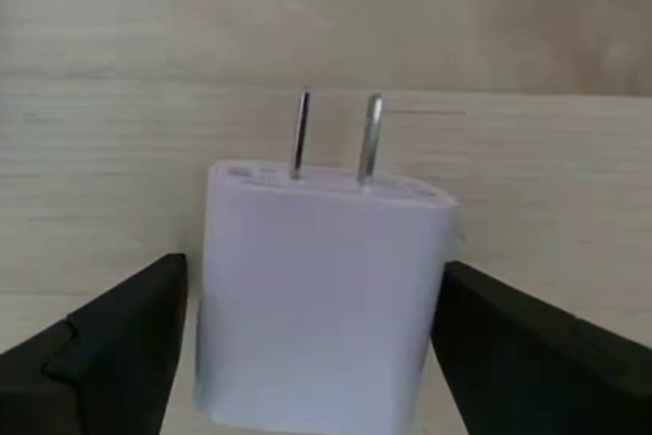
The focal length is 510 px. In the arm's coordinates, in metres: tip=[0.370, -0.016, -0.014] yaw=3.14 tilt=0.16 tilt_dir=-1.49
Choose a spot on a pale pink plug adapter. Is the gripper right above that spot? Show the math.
Pale pink plug adapter: at (322, 294)
Going straight down, the gripper lands at: (312, 275)
Gap right in the picture ≈ 0.000 m
Gap up in the picture ≈ 0.006 m, after correcting for the viewing angle (in raw pixels, the point is below the landing spot)
Picture right, in the arm's axes = (cos(yaw), sin(yaw)) = (cos(3.14), sin(3.14)) = (-1.000, 0.002)
Picture up, in the arm's axes = (-sin(yaw), cos(yaw)) = (-0.002, -1.000)
Move = gap right × picture right + gap up × picture up = 0.000 × (-1.000, 0.002) + 0.006 × (-0.002, -1.000) = (0.000, -0.006) m
Target = tip + move = (0.370, -0.016) + (0.000, -0.006) = (0.370, -0.022) m
Length of the move = √(0.000² + (-0.006)²) = 0.006 m
Lined up (within 0.02 m)? 0.006 < 0.02, so yes
